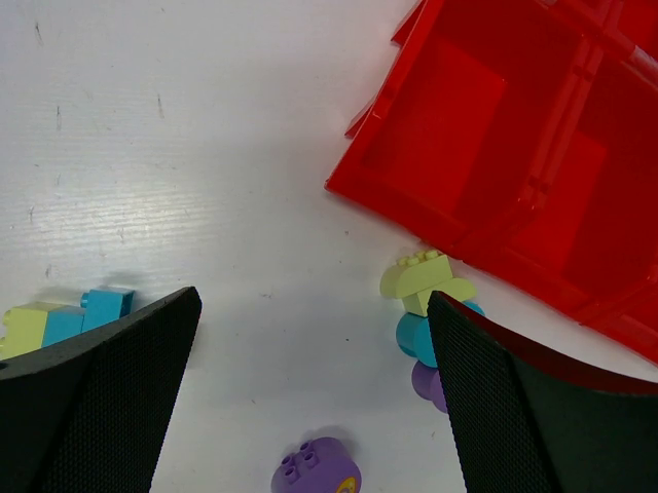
Against the yellow-green brick at pixel (24, 320), is the purple rounded brick at pixel (323, 467) down or up in the picture?
Answer:
down
Are my jaws positioned on the right of the yellow-green brick at pixel (24, 320)? True or false?
Answer:
true
Look at the purple rounded brick at pixel (323, 467): is the yellow-green brick at pixel (24, 320) to its left or its right in the photo?
Answer:
left
i'm wondering: would 5 centimeters forward take the fingertips past the yellow-green brick at pixel (24, 320)? True or false?
Answer:
true
